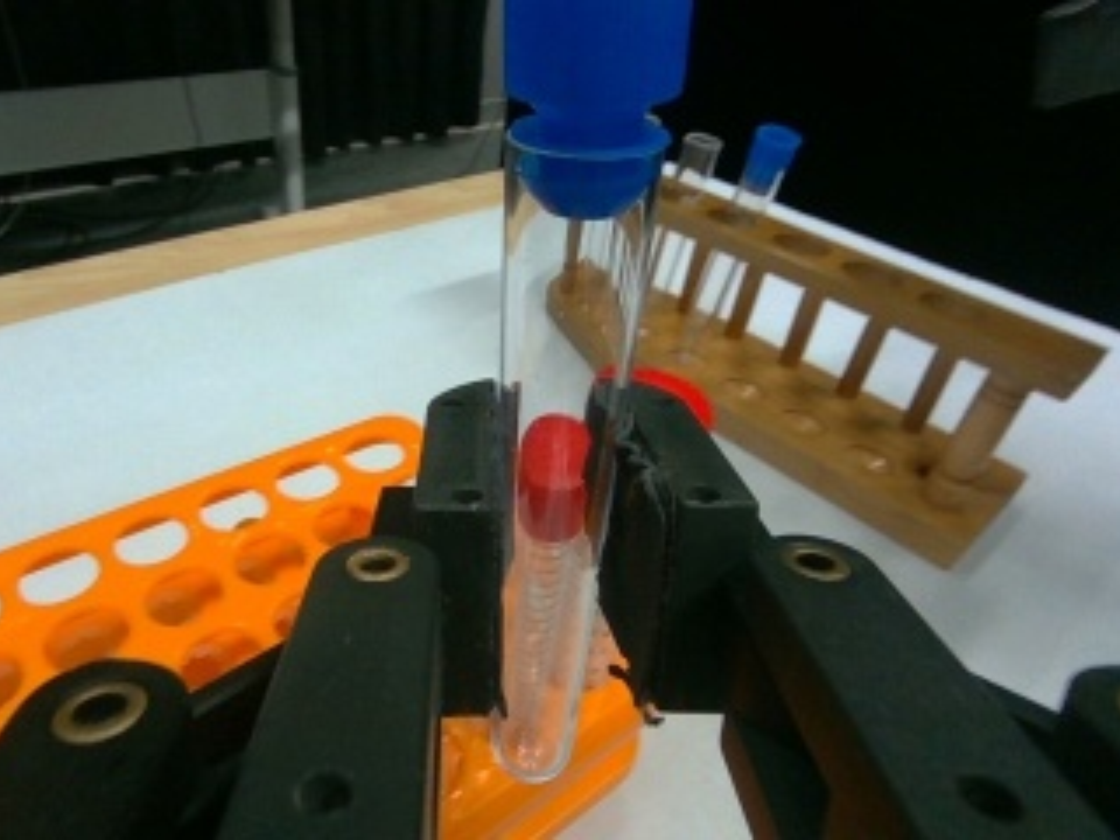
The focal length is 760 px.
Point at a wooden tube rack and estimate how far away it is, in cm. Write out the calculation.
Location: (915, 477)
Opposite edges: (798, 480), (885, 263)
Apparent span = √((885 - 798)² + (480 - 263)²) = 234 px
True span ≈ 9.0 cm
Distance = focal length · true span / apparent span = 760 · 9.0 / 234 = 29.2 cm
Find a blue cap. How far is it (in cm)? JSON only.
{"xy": [775, 138], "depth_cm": 28.8}
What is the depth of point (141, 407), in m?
0.318
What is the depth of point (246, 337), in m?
0.368
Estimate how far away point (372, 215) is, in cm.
55.0
